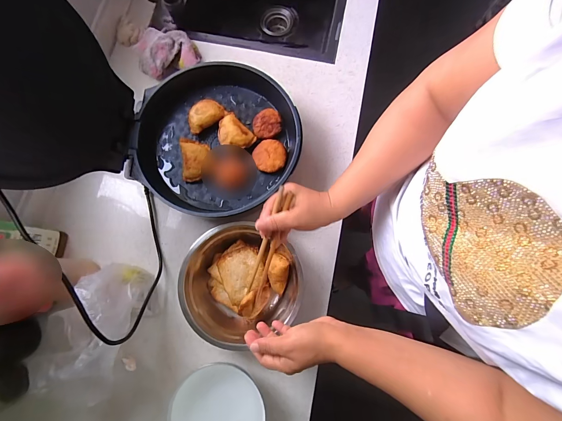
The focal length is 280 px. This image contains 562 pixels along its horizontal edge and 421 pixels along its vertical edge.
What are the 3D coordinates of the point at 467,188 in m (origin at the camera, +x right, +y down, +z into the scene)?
(0.156, -0.018, 0.238)

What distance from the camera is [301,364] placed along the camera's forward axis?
356 millimetres

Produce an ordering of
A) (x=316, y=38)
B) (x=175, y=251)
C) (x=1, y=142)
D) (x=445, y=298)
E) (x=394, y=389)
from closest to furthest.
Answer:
(x=445, y=298)
(x=394, y=389)
(x=1, y=142)
(x=175, y=251)
(x=316, y=38)

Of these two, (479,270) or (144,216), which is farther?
(144,216)

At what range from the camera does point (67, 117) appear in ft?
1.474

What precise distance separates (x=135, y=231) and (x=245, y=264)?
0.254m

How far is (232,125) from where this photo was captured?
21.45 inches

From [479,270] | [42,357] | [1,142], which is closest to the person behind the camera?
[479,270]

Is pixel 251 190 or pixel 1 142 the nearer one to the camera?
pixel 1 142

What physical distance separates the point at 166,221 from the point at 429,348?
50.0cm

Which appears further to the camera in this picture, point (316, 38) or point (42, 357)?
point (316, 38)

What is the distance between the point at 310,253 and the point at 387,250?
169 millimetres

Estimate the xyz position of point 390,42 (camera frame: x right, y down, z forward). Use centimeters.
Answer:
(70.8, -108.8, 183.7)

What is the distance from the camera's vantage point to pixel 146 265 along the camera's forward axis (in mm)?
568

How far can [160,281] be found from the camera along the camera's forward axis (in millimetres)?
557

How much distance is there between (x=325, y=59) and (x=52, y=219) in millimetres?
701

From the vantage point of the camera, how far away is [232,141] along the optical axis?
54.9 centimetres

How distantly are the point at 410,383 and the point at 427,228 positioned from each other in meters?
0.184

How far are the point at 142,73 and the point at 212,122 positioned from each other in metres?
0.268

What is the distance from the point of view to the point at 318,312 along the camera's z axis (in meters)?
0.550

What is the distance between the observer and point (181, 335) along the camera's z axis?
1.818 ft

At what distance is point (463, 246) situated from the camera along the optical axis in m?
0.236

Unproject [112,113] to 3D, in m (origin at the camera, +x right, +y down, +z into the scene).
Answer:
(-0.301, -0.173, 0.509)
